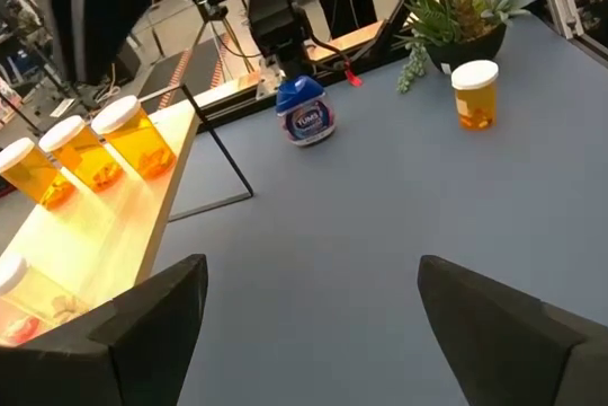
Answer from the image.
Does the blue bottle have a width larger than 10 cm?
no
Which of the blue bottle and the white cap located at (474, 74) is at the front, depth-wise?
white cap
